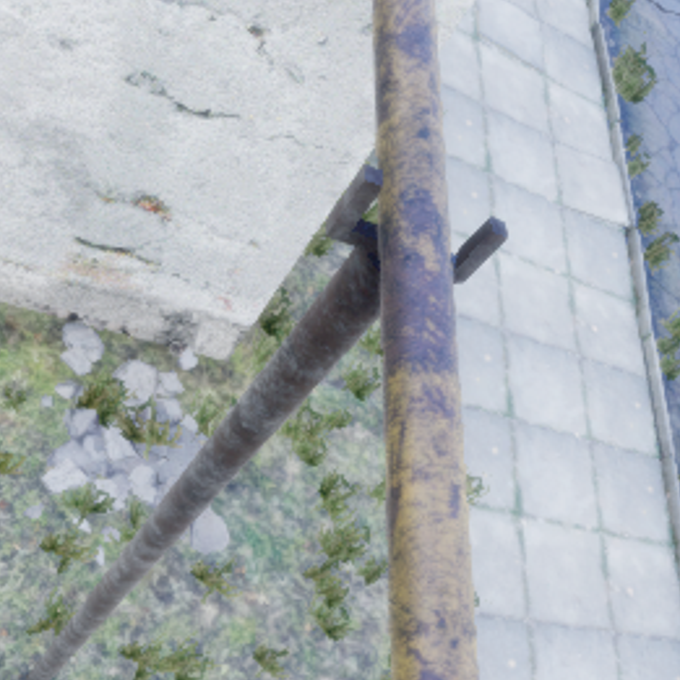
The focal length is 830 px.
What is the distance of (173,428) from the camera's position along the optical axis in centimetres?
624

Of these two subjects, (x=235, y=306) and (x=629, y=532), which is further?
(x=629, y=532)

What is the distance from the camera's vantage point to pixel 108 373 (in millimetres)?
5914

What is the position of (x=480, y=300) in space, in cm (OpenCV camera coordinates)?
(142, -32, 854)

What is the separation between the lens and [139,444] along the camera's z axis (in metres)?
6.01

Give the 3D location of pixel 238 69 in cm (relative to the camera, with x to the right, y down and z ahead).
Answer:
(-48, -127, 462)

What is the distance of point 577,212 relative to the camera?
10.1m

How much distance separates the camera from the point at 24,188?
5318 mm

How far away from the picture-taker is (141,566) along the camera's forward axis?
9.72 feet

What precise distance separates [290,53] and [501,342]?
14.7ft

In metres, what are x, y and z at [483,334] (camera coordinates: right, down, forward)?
(1.42, 0.01, 8.32)

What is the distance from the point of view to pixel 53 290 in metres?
6.09

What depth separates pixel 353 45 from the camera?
14.7 ft

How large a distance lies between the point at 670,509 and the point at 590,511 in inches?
44.7

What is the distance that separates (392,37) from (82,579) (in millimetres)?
4552

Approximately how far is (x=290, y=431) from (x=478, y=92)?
538 centimetres

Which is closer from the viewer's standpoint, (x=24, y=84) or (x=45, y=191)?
(x=24, y=84)

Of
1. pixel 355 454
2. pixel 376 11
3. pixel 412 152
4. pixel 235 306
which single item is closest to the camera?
pixel 412 152

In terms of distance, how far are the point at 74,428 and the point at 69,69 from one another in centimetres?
234

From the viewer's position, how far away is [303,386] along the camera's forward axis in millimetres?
1933

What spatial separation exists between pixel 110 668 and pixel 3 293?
2663mm

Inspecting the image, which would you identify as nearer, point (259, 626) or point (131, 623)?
point (131, 623)

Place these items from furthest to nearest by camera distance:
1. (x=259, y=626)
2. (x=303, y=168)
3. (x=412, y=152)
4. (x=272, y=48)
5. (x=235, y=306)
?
(x=235, y=306) > (x=259, y=626) > (x=303, y=168) > (x=272, y=48) > (x=412, y=152)
